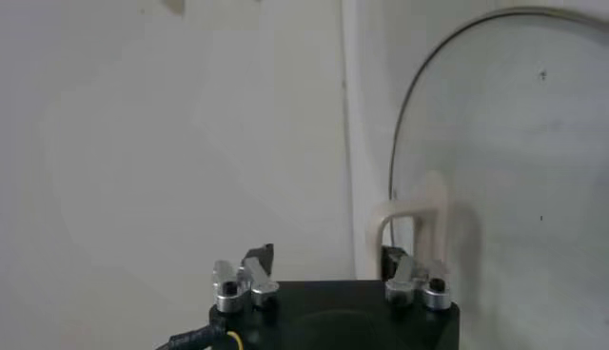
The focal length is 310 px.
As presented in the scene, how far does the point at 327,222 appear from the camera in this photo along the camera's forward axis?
1.898 ft

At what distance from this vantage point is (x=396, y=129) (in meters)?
0.308

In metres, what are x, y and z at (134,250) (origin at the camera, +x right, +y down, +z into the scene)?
(-0.314, 0.132, 0.563)

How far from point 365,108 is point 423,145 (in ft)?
0.575

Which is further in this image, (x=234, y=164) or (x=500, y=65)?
(x=234, y=164)

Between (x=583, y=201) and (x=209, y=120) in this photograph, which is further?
(x=209, y=120)

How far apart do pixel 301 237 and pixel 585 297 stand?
472 millimetres

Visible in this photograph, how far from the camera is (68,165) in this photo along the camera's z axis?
0.525 m

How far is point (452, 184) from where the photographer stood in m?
0.224

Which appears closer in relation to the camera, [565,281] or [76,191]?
[565,281]

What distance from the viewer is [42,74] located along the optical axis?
0.493m

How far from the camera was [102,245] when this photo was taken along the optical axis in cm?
55.7

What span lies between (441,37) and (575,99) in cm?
11.6

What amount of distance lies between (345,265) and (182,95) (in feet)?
1.387

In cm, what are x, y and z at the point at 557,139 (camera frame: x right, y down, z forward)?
(11.0, -1.7, 13.6)

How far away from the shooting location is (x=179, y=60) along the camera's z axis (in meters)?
0.505

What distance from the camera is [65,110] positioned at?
0.507 meters

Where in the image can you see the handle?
(414, 211)
